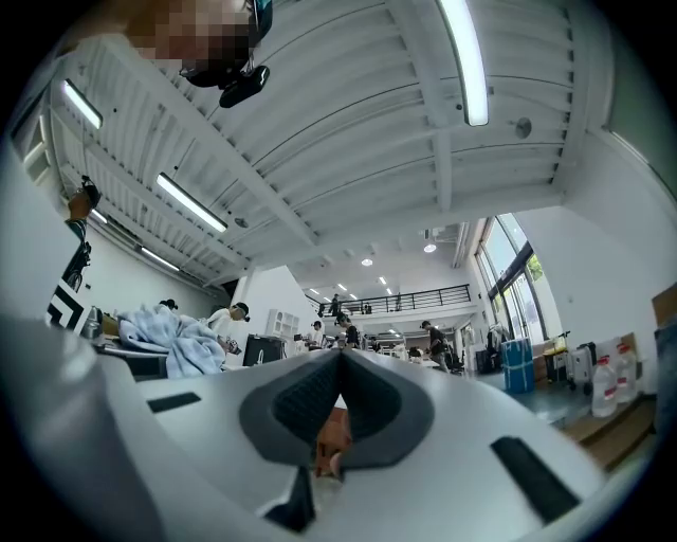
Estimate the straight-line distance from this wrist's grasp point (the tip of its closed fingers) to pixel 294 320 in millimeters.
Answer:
5117

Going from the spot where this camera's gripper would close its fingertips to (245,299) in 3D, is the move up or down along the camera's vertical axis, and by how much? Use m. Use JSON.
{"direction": "down", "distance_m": 0.521}

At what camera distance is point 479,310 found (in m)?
5.281

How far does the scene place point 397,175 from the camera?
1.612 m

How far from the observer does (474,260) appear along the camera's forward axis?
5.697m

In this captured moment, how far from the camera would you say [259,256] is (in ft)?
10.606

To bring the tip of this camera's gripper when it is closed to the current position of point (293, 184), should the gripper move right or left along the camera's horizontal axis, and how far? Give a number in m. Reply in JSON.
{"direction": "left", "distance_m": 0.546}

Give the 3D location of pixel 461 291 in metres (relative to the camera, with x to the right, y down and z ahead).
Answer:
(5.247, 0.941, 6.073)

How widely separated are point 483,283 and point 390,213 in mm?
6005

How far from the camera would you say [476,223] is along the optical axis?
14.749 ft

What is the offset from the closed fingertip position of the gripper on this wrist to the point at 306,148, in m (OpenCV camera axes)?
(-0.372, -1.311, 1.289)

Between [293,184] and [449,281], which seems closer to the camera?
[293,184]

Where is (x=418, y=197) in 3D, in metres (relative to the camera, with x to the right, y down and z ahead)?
(0.973, -0.941, 1.843)

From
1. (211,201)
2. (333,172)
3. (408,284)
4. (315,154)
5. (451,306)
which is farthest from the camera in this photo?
(408,284)

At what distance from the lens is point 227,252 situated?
2.977 metres

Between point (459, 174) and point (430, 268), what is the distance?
6.229m

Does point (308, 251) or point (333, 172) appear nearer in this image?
point (333, 172)

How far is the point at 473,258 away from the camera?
5.756 metres

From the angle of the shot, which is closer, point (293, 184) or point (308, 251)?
point (293, 184)

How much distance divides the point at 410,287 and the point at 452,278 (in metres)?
1.967

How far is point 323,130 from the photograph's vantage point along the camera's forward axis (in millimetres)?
1233

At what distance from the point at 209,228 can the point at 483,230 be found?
313.60 inches

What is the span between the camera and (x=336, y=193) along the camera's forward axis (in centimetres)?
189.1

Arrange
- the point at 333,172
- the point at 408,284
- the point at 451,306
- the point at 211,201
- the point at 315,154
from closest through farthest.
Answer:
the point at 315,154 → the point at 333,172 → the point at 211,201 → the point at 451,306 → the point at 408,284

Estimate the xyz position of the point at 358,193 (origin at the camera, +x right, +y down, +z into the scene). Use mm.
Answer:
(190, -964, 1874)

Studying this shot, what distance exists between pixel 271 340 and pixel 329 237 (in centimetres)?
205.8

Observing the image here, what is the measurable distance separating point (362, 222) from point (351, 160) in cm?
102.2
